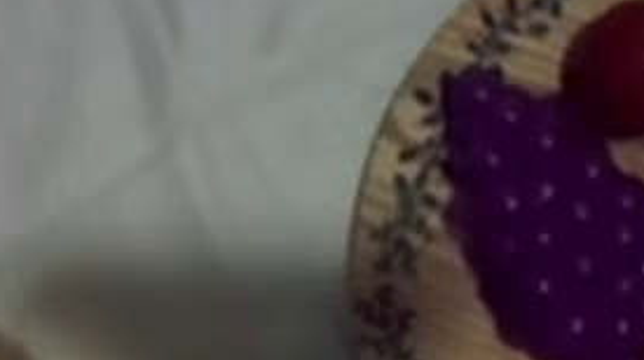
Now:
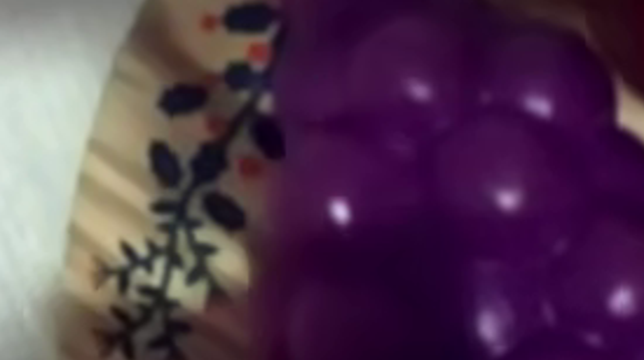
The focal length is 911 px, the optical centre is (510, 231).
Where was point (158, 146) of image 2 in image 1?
[397, 175]
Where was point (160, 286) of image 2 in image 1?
[402, 237]
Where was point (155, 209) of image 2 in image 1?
[398, 202]
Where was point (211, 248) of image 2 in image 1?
[425, 217]
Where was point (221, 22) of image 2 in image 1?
[420, 122]
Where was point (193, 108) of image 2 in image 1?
[412, 158]
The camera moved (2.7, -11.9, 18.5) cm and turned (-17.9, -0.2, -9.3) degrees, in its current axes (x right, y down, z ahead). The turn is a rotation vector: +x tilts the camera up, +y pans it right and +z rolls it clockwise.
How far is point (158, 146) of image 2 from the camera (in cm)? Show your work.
Match in image 1: (397, 175)
Lens distortion: too large to triangulate
Estimated depth ≈ 13.8 cm
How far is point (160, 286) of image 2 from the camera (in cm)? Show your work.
Match in image 1: (402, 237)
Lens distortion: too large to triangulate
Estimated depth ≈ 14.4 cm
